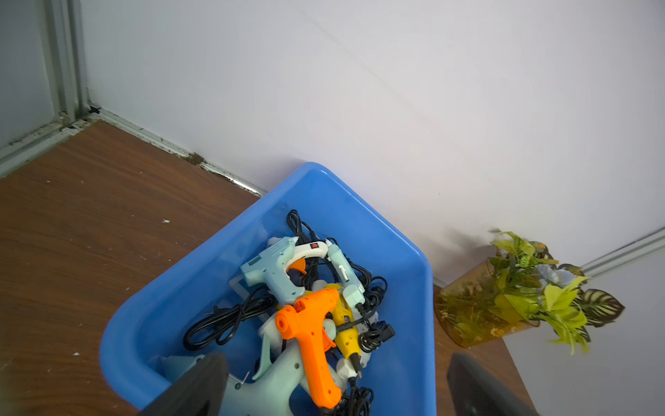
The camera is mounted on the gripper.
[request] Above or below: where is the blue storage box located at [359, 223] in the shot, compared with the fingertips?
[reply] In the shot, the blue storage box located at [359, 223] is above the fingertips.
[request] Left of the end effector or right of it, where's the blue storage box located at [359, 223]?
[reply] From the hand's current position, the blue storage box located at [359, 223] is to the right.
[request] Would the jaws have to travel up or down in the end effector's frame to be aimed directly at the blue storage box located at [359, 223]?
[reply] For pointing at the blue storage box located at [359, 223], the required vertical shift in the gripper's frame is down.
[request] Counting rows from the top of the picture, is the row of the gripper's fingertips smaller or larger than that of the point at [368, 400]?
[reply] The row number is smaller for the gripper's fingertips.
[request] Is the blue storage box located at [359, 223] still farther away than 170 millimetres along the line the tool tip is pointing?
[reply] yes
